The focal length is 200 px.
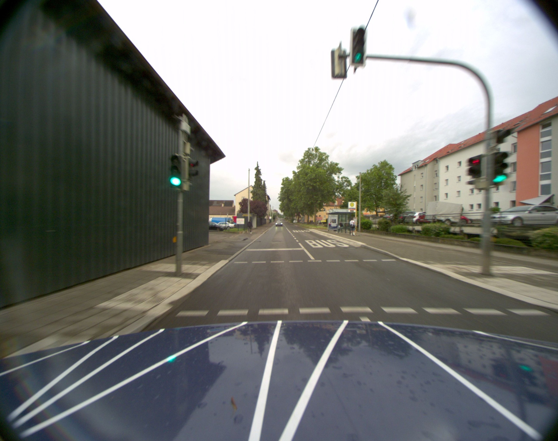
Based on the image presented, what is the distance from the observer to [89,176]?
14.3ft

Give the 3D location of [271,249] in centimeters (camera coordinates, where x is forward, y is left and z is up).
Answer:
(1137, 48, -158)

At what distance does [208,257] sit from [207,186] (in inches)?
184

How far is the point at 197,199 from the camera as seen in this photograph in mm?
10078

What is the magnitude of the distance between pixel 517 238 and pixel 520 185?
23.4 metres

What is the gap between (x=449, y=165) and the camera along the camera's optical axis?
3772 cm

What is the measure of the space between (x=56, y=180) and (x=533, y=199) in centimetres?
4047

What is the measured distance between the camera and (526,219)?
11844 mm

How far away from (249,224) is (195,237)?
44.2 feet

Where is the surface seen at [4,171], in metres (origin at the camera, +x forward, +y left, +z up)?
(3.03, 4.26, 0.79)

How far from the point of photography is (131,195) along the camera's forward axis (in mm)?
5597

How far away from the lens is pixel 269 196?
225 feet

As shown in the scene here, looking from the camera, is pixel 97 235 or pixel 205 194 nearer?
pixel 97 235

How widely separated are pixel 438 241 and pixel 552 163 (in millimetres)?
23188

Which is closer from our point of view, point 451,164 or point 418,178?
point 451,164

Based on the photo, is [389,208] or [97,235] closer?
[97,235]

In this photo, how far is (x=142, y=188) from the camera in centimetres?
608

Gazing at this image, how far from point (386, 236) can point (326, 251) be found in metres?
13.2

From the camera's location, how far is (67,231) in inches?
154

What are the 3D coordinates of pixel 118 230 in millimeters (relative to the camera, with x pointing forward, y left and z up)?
(5142, 4252, -200)

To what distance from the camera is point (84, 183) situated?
4277mm

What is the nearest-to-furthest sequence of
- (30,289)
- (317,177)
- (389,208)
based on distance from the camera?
(30,289) → (389,208) → (317,177)

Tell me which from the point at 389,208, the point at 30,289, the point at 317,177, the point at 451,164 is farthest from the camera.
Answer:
the point at 451,164
